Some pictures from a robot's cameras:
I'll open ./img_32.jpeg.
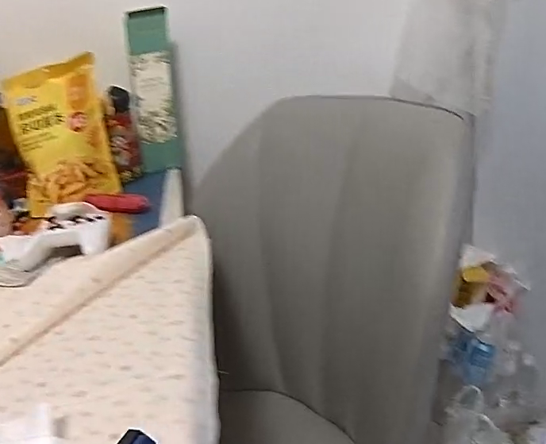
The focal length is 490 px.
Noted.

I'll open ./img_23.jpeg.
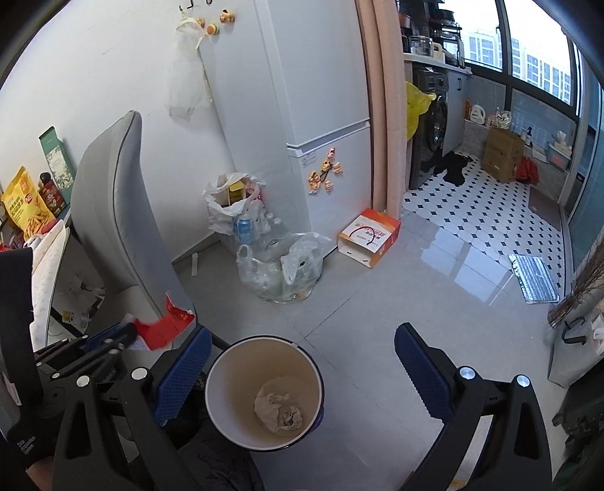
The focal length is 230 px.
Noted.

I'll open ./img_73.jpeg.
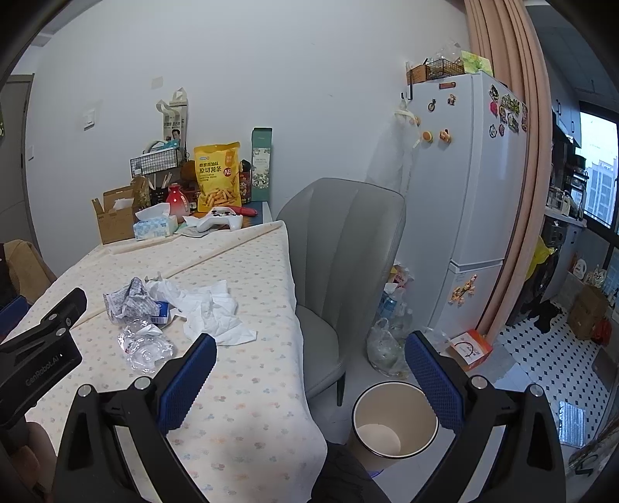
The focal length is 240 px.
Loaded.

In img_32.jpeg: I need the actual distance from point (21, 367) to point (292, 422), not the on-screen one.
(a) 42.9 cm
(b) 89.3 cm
a
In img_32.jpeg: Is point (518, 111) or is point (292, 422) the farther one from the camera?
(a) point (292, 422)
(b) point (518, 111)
b
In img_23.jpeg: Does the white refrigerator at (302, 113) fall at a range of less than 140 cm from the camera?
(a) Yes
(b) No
a
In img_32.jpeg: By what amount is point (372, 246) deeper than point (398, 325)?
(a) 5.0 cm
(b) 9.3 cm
b
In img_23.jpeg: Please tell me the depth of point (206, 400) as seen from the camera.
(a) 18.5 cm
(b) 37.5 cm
b
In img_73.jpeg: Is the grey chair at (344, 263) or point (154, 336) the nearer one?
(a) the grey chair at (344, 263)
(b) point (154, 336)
b
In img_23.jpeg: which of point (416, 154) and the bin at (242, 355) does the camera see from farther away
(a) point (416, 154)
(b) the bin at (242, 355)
a
